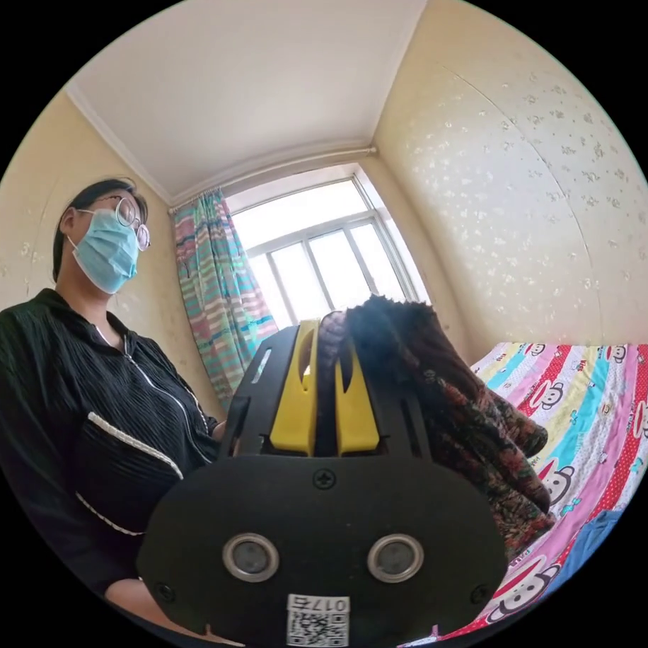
1. If you measured from the camera, would the point at 221,214 or the point at 295,248 be closer?
A. the point at 221,214
B. the point at 295,248
A.
2. If you measured from the camera, would the point at 245,210 or the point at 467,320 be closer?
A. the point at 467,320
B. the point at 245,210
A.
3. How much distance lies between the point at 467,320 and the point at 245,210, point to point?
A. 9.0 ft
B. 2.5 ft
C. 4.8 ft
A.
4. Say the depth of the point at 346,158.
A. 6.0 ft
B. 2.8 ft
A.
5. How far is the point at 282,321 from me, looking through this camera?
A. 6.2 ft
B. 1.6 ft
C. 3.2 ft
A.
6. Is the separation between the point at 269,170 and the camera under 3.6 ft?
A. Yes
B. No
B.
